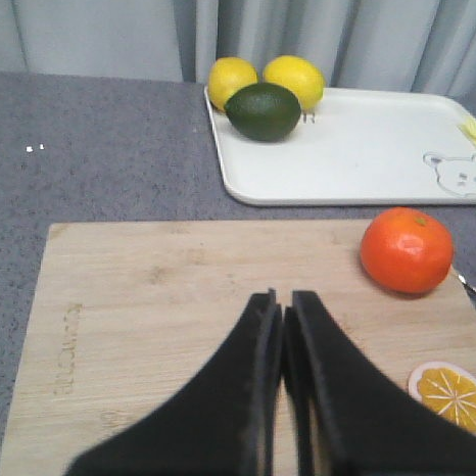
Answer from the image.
If the wooden cutting board at pixel <137, 299> were shoved to the right across the picture, would it head toward the edge or the middle?
The middle.
Would a person facing the camera need to reach to their left to get the tray at pixel <374, 148>?
Yes.
